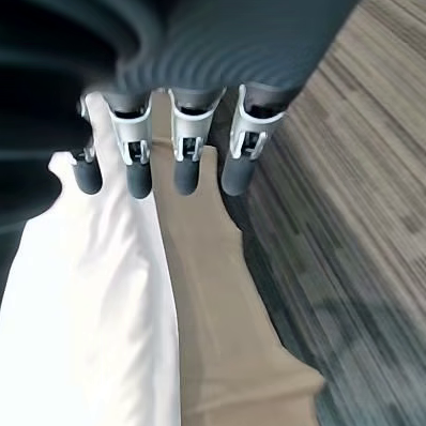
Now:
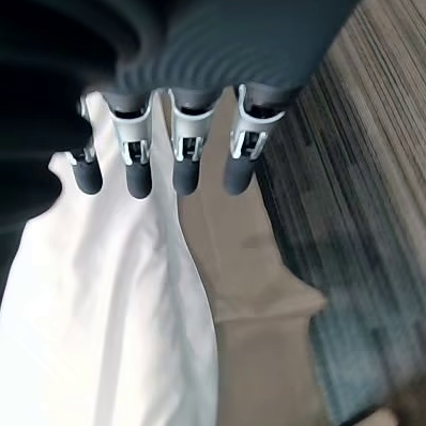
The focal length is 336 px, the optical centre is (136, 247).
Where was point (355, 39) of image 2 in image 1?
[323, 149]
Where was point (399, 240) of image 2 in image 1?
[395, 315]
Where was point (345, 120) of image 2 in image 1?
[325, 212]
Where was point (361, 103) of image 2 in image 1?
[336, 198]
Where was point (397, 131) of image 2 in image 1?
[372, 219]
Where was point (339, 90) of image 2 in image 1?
[316, 188]
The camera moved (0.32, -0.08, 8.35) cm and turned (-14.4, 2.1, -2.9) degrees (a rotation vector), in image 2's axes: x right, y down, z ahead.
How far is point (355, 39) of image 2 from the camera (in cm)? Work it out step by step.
In image 1: (323, 149)
Lens distortion: small
Corrected for the turn = (323, 149) rotated by (14.4, -2.1, 2.9) degrees = (334, 62)
Parallax in y = 62 - 39 = 23 px
Pixels from centre = 62 - 247 = -185 px
Depth = (focal length * move down - pixels from centre * move ahead) / parallax = (336 * (-0.08) - (-185) * 8.35) / 23 = (-26.88 - (-1544.75)) / 23 = 1517.87 / 23 = 66.0 cm
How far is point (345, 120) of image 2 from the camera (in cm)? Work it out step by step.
In image 1: (325, 212)
Lens distortion: small
Corrected for the turn = (325, 212) rotated by (14.4, -2.1, 2.9) degrees = (323, 134)
Parallax in x = 323 - 345 = -22 px
Pixels from centre = 323 - 136 = 187 px
Depth = (focal length * move right - pixels from centre * move ahead) / parallax = (336 * 0.32 - 187 * 8.35) / (-22) = (107.52 - 1561.45) / (-22) = -1453.93 / (-22) = 66.1 cm
